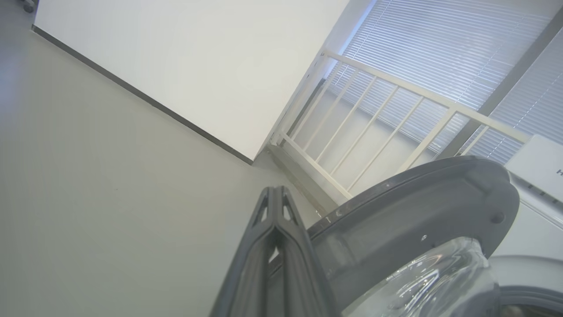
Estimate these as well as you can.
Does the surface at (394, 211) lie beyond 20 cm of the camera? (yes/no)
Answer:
no
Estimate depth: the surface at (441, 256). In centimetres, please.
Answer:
I'd say 18.2 cm.
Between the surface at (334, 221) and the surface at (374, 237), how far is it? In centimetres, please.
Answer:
Around 2.9 cm, point to point.
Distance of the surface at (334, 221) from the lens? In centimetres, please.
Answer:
It's 15.4 cm away.
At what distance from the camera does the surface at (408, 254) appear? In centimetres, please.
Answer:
It's about 16.7 cm away.
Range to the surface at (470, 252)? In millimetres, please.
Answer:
201 mm.
